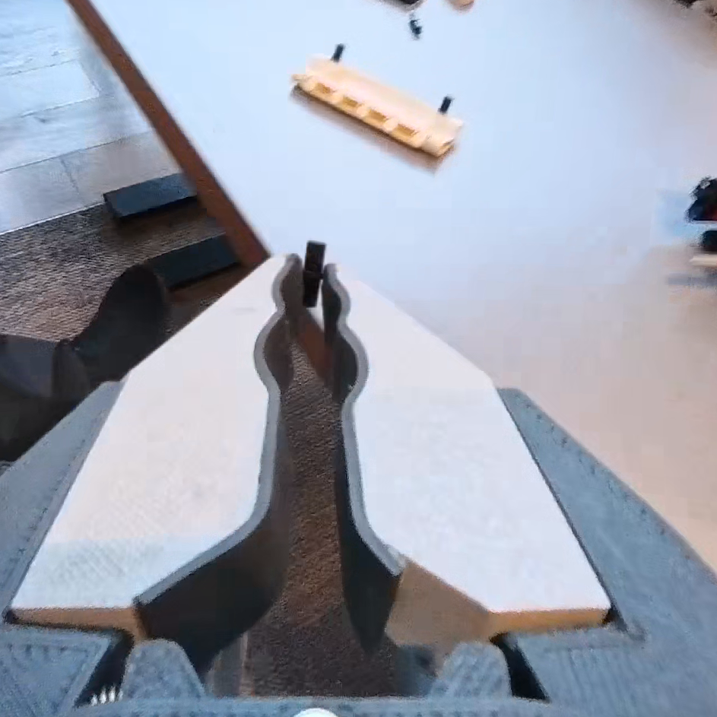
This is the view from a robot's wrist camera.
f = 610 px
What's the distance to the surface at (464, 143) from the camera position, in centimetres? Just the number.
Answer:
30.8
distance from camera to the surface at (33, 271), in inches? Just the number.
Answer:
40.6
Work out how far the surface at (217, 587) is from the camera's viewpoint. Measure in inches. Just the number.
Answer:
2.7
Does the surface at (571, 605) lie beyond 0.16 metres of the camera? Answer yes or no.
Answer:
no
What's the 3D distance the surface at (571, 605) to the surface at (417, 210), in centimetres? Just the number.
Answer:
22.8
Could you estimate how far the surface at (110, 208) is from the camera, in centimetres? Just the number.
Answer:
113.1
